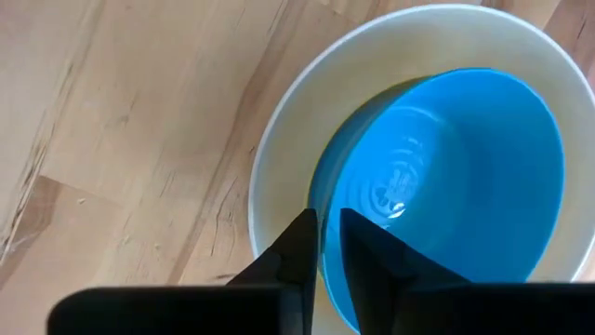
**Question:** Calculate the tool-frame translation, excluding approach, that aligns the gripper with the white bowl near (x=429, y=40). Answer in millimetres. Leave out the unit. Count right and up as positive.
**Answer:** 41, 62

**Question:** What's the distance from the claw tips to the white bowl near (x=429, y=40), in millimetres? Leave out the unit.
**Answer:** 83

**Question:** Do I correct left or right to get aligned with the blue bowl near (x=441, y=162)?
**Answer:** right

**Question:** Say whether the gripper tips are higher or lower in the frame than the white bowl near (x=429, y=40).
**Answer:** lower

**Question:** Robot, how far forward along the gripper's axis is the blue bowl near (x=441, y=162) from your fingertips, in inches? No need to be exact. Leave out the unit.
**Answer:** 2

